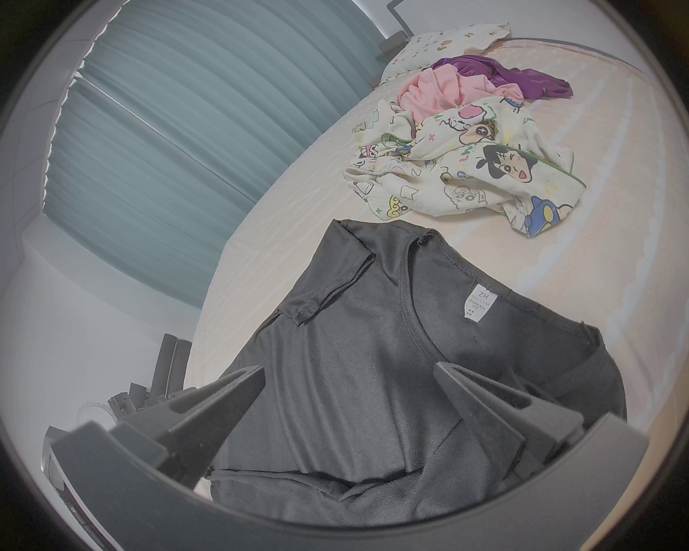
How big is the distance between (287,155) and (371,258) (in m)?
1.513

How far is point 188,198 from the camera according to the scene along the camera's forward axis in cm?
126.0

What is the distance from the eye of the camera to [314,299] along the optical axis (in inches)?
9.14

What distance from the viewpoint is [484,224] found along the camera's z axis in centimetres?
15.2

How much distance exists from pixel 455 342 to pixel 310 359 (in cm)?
15.6

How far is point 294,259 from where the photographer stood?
1.173ft

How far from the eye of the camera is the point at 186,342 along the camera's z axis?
5.444 feet

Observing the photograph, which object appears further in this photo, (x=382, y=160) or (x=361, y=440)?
(x=382, y=160)

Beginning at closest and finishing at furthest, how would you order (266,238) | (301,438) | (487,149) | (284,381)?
(487,149) < (301,438) < (284,381) < (266,238)

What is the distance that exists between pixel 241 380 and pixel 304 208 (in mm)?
446

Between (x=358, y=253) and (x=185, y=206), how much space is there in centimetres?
190.4

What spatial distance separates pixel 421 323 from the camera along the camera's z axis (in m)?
0.150

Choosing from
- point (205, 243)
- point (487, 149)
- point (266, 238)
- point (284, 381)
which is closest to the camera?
point (487, 149)

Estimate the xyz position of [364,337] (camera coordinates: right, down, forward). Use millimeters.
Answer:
(20, 60, 178)

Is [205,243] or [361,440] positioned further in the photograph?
[205,243]

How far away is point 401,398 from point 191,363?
0.899 m

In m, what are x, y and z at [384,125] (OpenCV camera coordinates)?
(0.060, -0.222, 0.226)

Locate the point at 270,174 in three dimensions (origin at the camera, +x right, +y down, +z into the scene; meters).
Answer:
(-0.610, -0.836, 1.352)

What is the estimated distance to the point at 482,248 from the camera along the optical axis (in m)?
0.145

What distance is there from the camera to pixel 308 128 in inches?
47.13

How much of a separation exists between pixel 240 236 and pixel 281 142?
0.866 m

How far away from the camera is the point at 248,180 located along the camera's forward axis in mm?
1333
